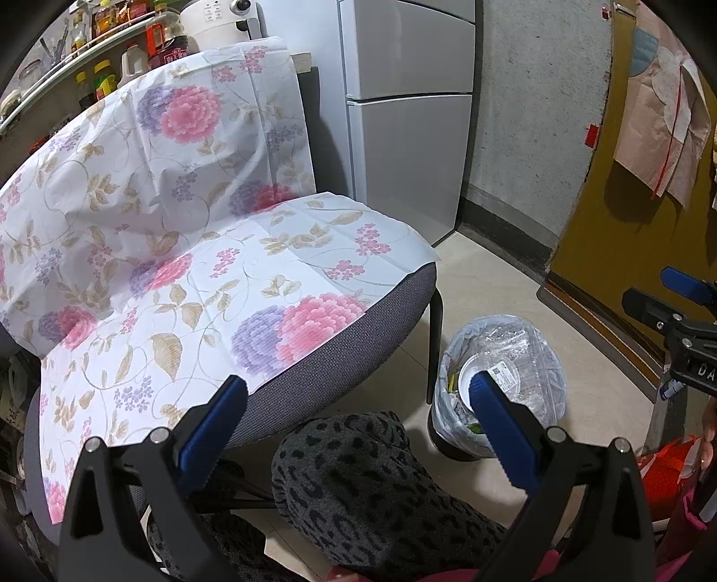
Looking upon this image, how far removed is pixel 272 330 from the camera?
0.29 metres

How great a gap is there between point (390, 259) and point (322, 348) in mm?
144

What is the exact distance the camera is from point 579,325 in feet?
2.54

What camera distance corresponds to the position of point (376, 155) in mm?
582

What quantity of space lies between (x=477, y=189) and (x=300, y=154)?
2.639ft

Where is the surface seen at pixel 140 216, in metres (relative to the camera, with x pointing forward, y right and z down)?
(0.344, -0.369, -0.146)

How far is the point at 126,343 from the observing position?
28.7cm

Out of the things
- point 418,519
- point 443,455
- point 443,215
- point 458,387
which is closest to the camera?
point 418,519

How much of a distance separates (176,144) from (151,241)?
0.18 metres

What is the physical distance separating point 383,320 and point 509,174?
2.956 feet

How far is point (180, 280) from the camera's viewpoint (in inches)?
14.68

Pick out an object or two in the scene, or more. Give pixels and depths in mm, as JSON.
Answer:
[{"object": "floral cloth", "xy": [224, 269], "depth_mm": 381}, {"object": "leopard-print leg", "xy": [359, 484], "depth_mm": 218}, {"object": "bin", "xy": [554, 358], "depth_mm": 441}]

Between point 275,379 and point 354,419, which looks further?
point 354,419

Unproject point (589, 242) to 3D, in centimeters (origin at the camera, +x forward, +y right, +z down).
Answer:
(64.2, 74.9, -19.1)

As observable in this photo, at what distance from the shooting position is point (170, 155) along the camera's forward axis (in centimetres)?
33.1

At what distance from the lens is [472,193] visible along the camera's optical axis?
3.327 ft

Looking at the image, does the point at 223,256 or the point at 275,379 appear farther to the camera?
the point at 223,256

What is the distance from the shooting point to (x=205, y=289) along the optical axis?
350mm
